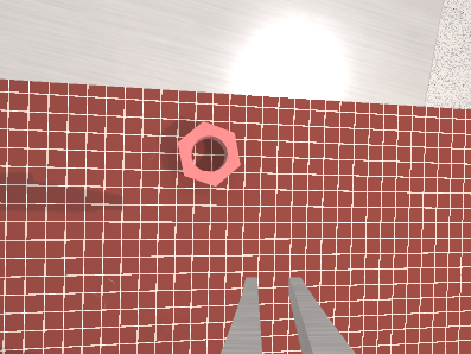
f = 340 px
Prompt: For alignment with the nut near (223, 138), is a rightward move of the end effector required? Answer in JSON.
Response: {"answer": false}

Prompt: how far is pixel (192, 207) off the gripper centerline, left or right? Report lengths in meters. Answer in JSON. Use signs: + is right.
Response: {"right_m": -0.050}

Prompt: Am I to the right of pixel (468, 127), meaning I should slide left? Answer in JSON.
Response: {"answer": false}

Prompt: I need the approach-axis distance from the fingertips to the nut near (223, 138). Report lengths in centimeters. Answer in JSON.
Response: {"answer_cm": 9.8}

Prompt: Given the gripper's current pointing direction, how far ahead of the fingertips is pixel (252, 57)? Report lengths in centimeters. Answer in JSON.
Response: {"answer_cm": 12.9}

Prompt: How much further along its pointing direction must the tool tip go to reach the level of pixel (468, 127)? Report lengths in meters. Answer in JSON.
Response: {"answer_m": 0.152}

